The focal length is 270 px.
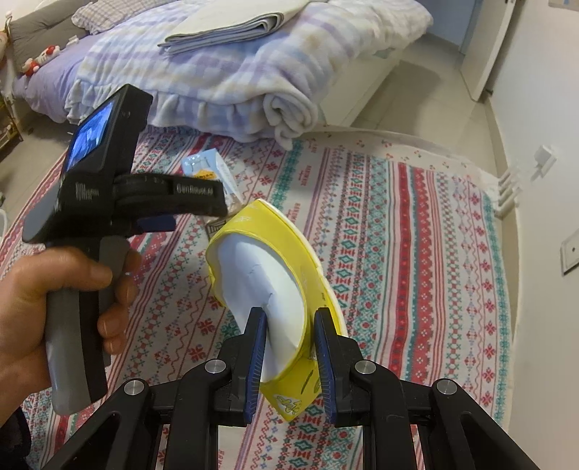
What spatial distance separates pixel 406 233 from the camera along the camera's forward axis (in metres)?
0.306

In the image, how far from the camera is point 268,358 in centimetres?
10.1

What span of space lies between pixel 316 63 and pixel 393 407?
0.312 meters

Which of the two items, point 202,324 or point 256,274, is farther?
point 202,324

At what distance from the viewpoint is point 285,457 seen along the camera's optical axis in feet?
0.587

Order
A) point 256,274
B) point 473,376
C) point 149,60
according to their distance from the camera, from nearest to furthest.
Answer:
1. point 256,274
2. point 473,376
3. point 149,60

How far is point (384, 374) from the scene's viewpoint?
2.43 inches

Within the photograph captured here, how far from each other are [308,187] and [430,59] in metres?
2.467

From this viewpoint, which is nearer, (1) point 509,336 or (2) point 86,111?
(1) point 509,336

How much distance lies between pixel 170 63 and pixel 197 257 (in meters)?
0.294

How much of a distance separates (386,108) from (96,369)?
1400mm

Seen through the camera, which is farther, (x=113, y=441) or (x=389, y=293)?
(x=389, y=293)

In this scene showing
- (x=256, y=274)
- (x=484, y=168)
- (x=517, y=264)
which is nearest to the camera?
(x=256, y=274)

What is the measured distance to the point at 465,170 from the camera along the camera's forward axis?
0.377 meters

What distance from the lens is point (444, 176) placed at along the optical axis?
36.2 centimetres

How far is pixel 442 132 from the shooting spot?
109.2 centimetres

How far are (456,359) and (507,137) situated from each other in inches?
49.98

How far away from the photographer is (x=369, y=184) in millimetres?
346

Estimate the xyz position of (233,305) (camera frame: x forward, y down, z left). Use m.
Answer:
(0.127, 0.030, 0.028)

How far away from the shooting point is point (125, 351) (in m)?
0.219

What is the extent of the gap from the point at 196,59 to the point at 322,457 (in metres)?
0.480

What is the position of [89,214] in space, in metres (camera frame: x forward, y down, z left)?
(0.104, -0.015, 0.099)

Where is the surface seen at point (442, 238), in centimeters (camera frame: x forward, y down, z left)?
(30.4, -0.7, -19.0)
